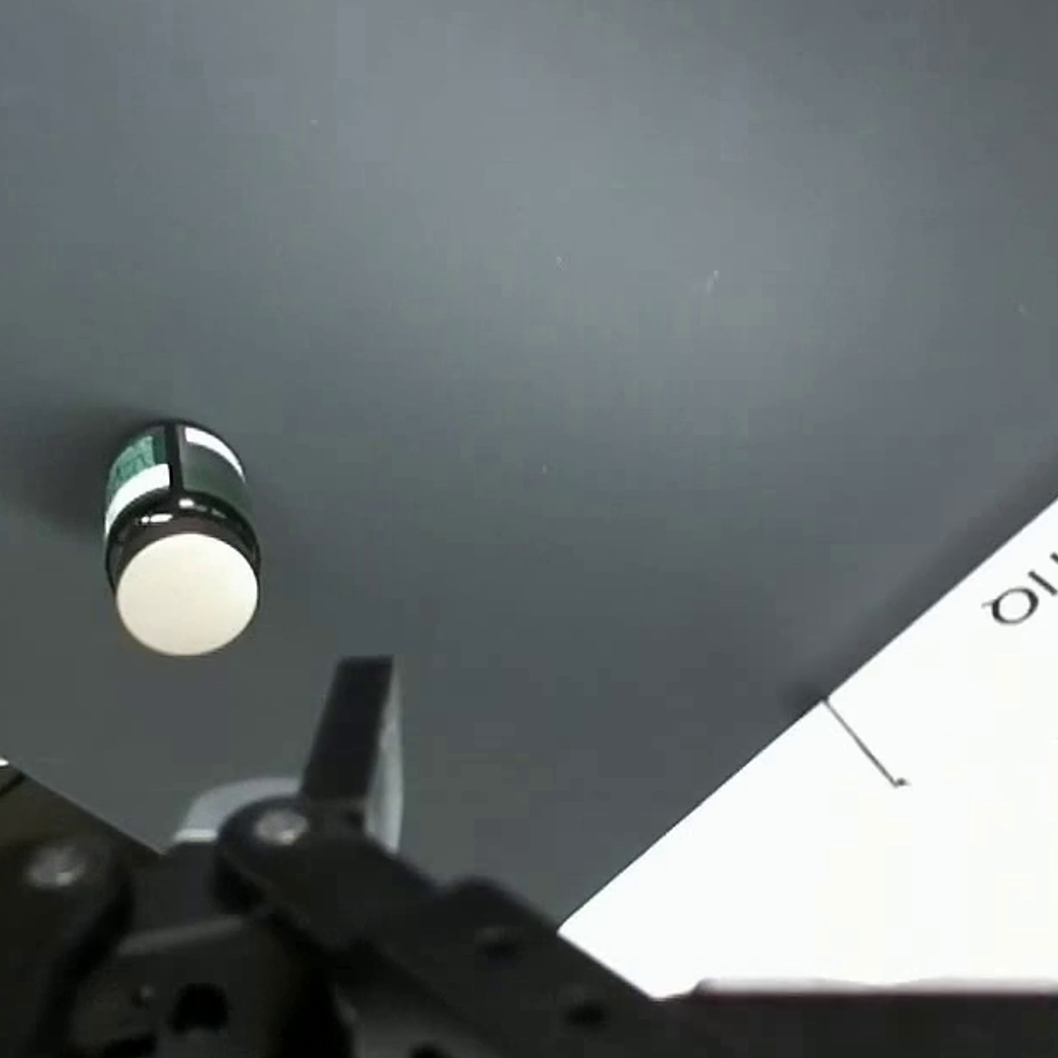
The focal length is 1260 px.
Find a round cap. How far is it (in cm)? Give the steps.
Location: (185, 589)
Endpoints: (115, 593), (257, 593)
Span in pixels = 257 - 115 = 142 px
Physical span ≈ 5.4 cm
Distance from the camera = focal length * physical span / span in pixels = 1260 * 5.4 / 142 = 47.9 cm
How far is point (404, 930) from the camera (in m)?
0.093
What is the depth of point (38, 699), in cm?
63.2
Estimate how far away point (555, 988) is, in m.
0.086
